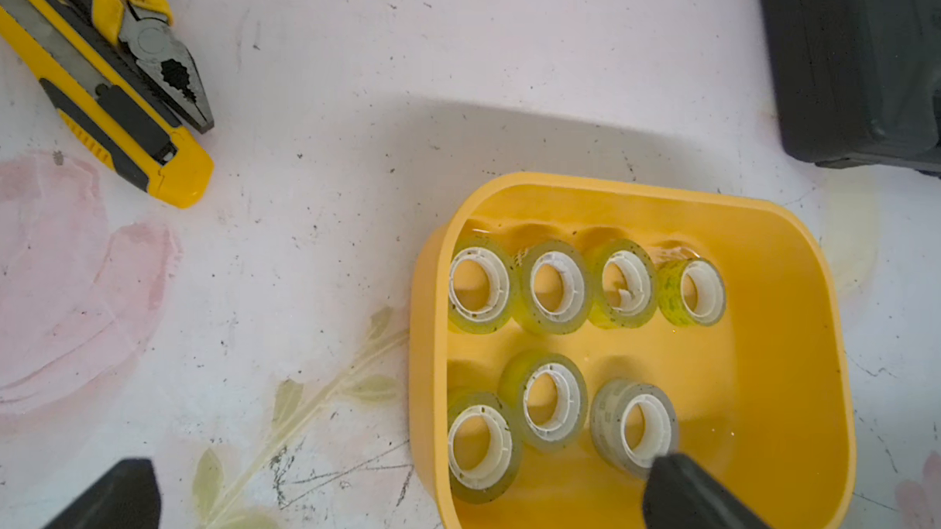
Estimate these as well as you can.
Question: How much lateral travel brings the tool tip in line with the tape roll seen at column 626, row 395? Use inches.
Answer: 4.9 in right

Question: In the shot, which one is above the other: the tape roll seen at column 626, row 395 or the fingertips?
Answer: the tape roll seen at column 626, row 395

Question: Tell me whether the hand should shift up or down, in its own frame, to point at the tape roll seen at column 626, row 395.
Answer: down

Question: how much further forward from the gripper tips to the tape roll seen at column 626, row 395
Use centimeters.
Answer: ~15.0 cm

